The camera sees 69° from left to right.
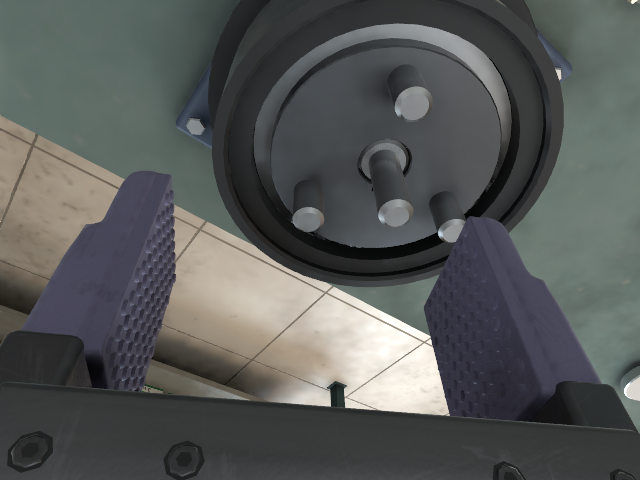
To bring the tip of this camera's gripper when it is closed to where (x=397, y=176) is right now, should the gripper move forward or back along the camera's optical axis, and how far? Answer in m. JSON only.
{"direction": "forward", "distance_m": 0.035}

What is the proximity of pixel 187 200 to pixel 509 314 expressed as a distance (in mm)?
217

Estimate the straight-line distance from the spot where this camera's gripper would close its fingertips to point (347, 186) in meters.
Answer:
0.065

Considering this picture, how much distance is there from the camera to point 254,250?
1.377 meters

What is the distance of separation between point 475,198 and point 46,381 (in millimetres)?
170

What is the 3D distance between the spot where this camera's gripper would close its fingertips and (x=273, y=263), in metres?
1.292

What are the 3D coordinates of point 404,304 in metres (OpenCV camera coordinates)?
(0.062, 0.047, 0.341)

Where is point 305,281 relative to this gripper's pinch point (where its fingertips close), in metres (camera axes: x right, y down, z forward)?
(-0.044, 0.128, 1.337)

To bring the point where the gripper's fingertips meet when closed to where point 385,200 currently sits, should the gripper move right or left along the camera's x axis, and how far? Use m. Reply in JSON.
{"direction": "right", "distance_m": 0.024}

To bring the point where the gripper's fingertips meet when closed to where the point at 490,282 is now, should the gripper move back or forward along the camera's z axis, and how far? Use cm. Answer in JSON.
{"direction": "back", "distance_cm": 2.3}

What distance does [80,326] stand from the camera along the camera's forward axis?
3.00 inches

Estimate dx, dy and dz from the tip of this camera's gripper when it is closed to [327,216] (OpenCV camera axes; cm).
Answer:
(0.5, -1.3, 6.9)

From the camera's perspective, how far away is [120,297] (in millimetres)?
83

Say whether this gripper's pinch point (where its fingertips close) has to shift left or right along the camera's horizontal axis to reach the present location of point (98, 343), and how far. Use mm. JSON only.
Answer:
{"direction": "left", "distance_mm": 34}

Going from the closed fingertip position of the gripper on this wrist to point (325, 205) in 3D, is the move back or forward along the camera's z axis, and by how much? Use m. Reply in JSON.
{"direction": "forward", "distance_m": 0.065}

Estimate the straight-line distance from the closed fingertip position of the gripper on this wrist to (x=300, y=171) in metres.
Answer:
0.062

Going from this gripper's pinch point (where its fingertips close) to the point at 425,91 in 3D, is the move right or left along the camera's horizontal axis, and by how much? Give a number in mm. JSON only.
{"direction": "right", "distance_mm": 34}

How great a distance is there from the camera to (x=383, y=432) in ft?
0.214

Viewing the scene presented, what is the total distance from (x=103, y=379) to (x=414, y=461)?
5.3 centimetres

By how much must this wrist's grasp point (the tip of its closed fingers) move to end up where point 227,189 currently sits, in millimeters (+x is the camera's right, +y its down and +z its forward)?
(-35, -23, 53)
